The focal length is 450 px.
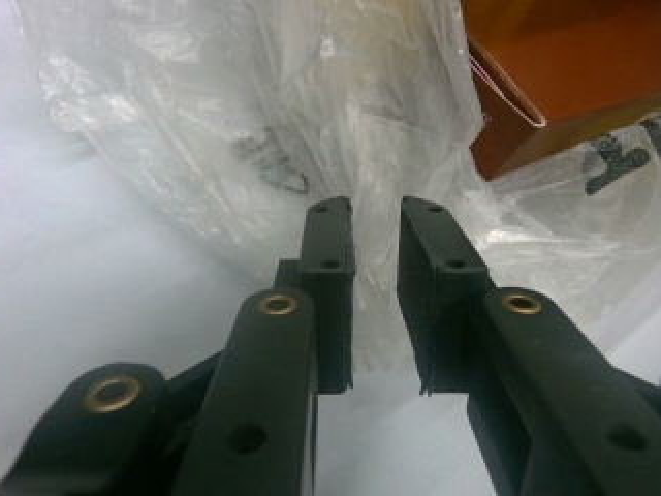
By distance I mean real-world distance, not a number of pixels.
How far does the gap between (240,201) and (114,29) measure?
0.06m

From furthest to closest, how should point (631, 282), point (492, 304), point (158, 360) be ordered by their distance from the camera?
point (631, 282), point (158, 360), point (492, 304)

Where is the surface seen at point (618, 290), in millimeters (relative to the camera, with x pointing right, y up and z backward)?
(104, -15, -157)

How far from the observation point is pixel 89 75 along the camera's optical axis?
0.13 metres

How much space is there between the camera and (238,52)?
5.73 inches

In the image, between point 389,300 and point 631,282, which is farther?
point 631,282

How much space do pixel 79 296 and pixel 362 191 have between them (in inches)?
3.02

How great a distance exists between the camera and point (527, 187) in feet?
0.41

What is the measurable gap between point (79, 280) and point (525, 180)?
12.3cm

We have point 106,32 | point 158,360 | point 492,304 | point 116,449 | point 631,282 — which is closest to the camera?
point 116,449

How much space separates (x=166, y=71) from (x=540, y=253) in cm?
12.7

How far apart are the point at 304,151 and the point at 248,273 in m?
0.04

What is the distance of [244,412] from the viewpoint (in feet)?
0.17

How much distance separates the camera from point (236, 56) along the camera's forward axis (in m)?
0.15

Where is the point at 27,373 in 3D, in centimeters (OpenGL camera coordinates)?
(-6.9, -2.9, -10.4)

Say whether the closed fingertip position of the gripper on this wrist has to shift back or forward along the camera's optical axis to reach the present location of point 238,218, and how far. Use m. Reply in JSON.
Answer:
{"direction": "forward", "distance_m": 0.021}

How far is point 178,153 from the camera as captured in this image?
0.14 m

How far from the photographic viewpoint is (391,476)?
109mm

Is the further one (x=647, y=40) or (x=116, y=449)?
(x=647, y=40)

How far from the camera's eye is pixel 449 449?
11.6 cm

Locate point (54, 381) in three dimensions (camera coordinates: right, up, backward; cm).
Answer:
(-6.3, -3.1, -10.4)

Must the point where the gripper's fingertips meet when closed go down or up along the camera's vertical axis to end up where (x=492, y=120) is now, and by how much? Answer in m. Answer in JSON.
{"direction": "up", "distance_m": 0.033}

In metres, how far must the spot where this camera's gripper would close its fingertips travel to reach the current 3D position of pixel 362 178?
0.02

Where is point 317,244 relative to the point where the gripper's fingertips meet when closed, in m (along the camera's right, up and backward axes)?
(-0.016, 0.002, 0.027)

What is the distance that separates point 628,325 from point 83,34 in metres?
0.20

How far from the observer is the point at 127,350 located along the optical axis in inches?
4.38

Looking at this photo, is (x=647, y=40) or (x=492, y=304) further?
(x=647, y=40)
